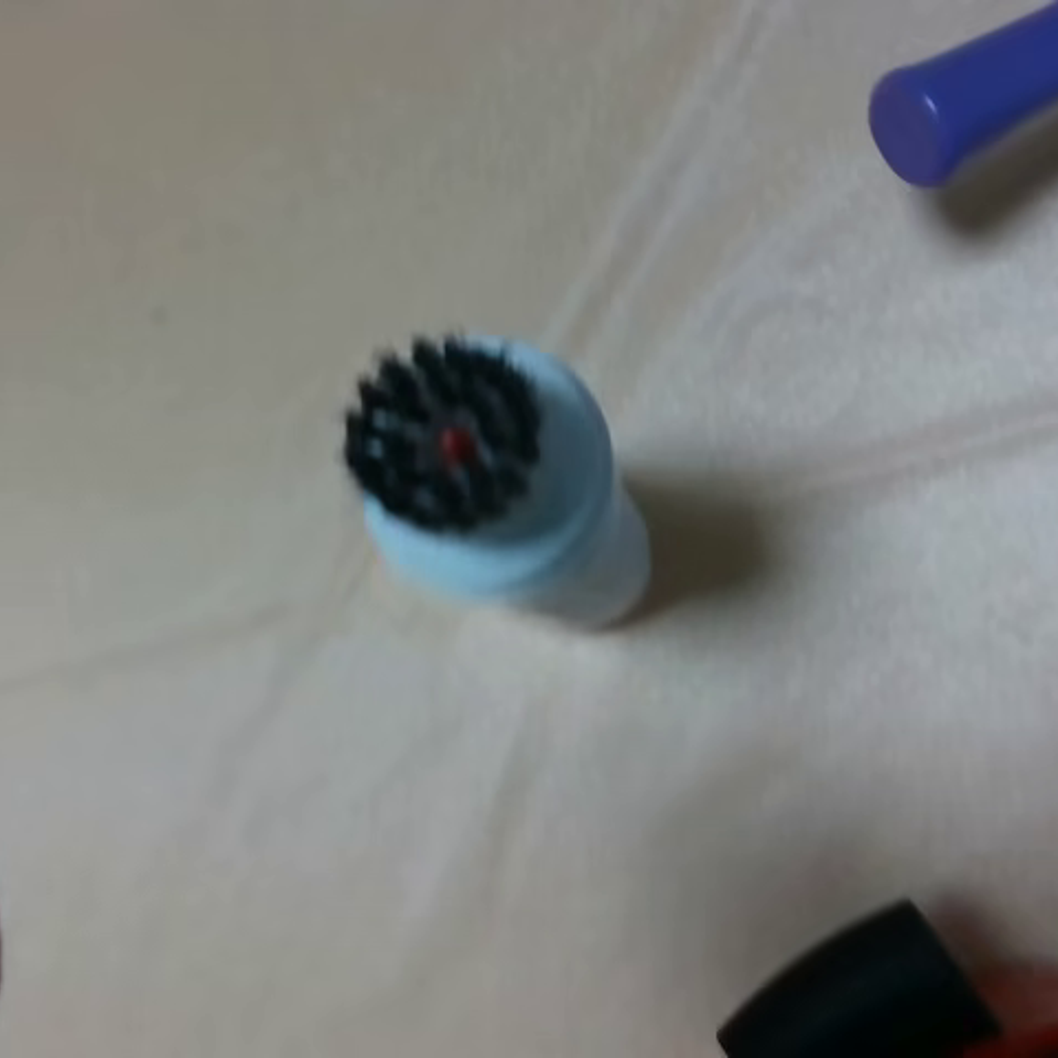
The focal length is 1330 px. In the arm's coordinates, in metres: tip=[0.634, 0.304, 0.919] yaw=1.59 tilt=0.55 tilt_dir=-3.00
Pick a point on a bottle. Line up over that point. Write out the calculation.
Bottle: at (549, 543)
Spot straight below the gripper: (557, 779)
Error right in the image ≈ 0.002 m
Error up in the image ≈ 0.039 m
Image right, in the arm's axes = (cos(yaw), sin(yaw)) = (cos(1.59), sin(1.59)) = (-0.019, 1.000)
Image up, in the arm's axes = (-sin(yaw), cos(yaw)) = (-1.000, -0.019)
Move = error right * image right + error up * image up = 0.002 * (-0.019, 1.000) + 0.039 * (-1.000, -0.019) = (-0.039, 0.001) m
Goal = tip + move = (0.634, 0.304) + (-0.039, 0.001) = (0.595, 0.305) m
Distance to move = sqrt((-0.039)^2 + 0.001^2) = 0.039 m
Lined up already (within 0.02 m)? 0.039 >= 0.02, so no
